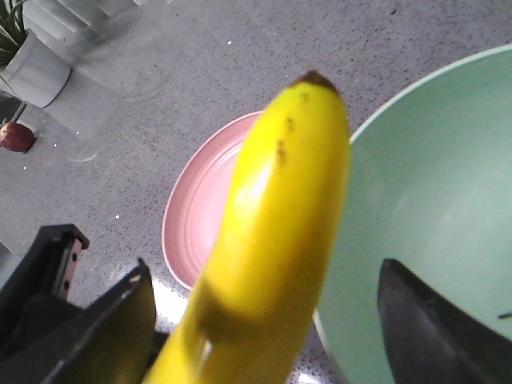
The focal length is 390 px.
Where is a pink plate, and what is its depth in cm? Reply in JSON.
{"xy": [194, 210], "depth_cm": 44.8}
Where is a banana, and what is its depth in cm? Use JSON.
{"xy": [241, 332], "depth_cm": 10.0}
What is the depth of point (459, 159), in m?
0.242
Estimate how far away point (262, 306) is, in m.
0.099
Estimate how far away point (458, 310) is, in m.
0.082
